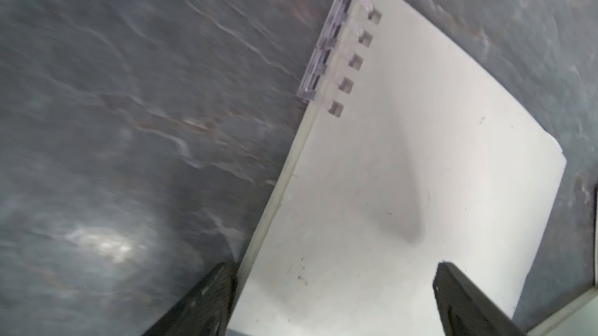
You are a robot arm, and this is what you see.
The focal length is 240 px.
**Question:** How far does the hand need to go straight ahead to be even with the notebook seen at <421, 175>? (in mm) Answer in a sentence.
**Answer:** To be level with the notebook seen at <421, 175>, the gripper must still advance 37 millimetres.

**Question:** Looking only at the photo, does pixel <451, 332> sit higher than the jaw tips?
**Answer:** No.

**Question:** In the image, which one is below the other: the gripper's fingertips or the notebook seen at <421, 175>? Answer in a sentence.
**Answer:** In the image, the gripper's fingertips are below the notebook seen at <421, 175>.

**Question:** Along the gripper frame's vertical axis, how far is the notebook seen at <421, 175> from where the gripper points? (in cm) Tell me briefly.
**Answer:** Shift 2.2 centimetres up.

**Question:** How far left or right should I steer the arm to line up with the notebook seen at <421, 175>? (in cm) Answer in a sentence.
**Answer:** The sideways correction needed to align the end effector with the notebook seen at <421, 175> is 4.5 centimetres to the right.

